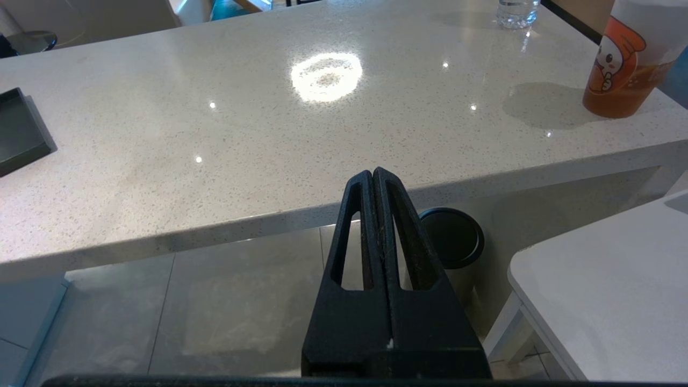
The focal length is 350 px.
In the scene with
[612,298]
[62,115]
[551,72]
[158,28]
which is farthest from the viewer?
[158,28]

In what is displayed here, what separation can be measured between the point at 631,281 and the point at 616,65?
0.24 metres

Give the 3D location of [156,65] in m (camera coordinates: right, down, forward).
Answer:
(-0.370, -0.255, 0.659)

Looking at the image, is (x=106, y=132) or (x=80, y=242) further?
(x=106, y=132)

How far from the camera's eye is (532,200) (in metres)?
0.71

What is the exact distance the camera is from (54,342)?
1191 mm

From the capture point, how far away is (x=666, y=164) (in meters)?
0.41

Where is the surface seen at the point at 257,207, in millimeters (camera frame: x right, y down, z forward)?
(-101, 12, 390)

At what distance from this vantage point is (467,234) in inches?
37.92

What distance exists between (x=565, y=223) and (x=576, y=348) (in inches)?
12.97

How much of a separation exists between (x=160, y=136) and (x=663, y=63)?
2.068 feet

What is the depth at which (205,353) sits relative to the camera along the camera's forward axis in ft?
3.66

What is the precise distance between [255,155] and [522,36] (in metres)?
0.48

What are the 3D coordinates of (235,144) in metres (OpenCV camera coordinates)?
(-0.153, -0.072, 0.471)

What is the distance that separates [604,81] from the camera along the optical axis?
1.306ft

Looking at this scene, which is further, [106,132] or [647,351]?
[106,132]

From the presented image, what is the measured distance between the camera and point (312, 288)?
1.22 meters

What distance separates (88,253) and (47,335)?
1.21m

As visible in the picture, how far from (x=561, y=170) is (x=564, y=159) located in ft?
0.05

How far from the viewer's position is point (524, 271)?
41.4 centimetres

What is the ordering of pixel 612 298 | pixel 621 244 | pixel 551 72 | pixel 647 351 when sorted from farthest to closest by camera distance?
pixel 551 72 → pixel 621 244 → pixel 612 298 → pixel 647 351

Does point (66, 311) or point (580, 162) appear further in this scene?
point (66, 311)

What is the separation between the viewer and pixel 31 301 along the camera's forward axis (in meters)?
1.11
